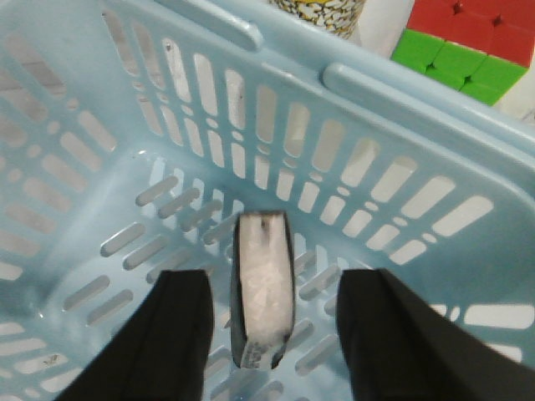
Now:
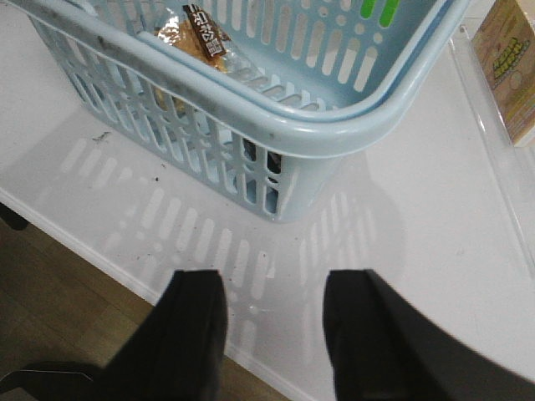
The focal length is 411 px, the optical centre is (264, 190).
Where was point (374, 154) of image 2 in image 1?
hidden
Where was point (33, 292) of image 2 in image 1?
hidden
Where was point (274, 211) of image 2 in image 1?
out of view
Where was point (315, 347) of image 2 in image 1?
out of view
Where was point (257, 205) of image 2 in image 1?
out of view
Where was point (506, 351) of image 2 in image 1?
out of view
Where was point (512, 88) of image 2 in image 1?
out of view
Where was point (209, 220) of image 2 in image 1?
out of view
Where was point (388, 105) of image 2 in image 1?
out of view
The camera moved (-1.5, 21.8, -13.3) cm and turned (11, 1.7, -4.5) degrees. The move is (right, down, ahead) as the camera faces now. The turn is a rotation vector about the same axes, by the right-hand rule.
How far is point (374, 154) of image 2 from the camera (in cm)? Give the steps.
In image 1: hidden, so can't triangulate
Depth ≈ 42.2 cm
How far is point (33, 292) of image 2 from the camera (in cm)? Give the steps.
In image 1: hidden, so can't triangulate
Depth ≈ 107.4 cm
